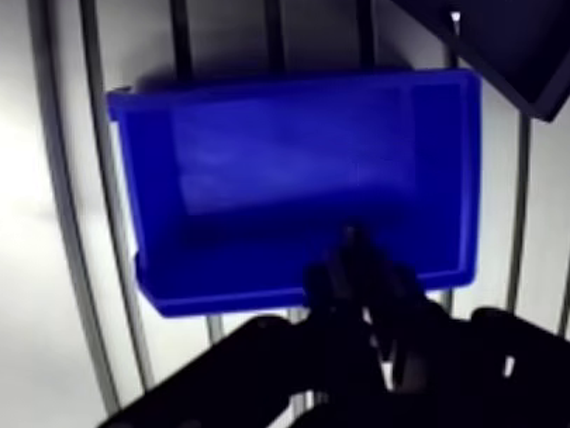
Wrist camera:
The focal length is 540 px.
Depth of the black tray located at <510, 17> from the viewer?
0.279 meters
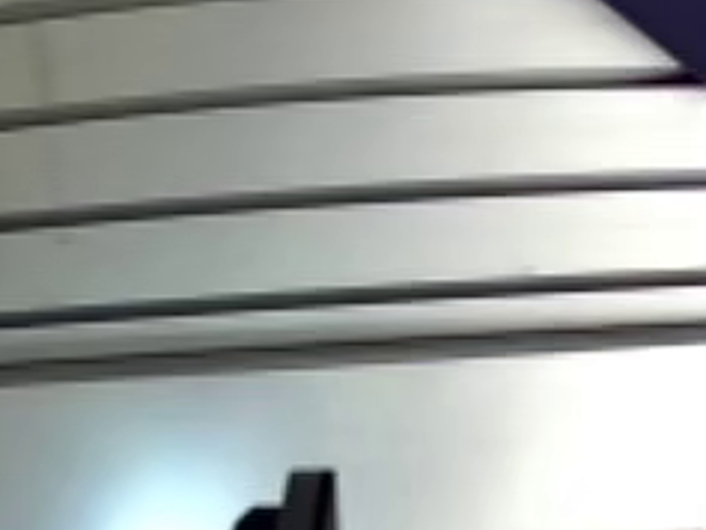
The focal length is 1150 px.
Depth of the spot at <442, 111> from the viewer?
0.519 meters
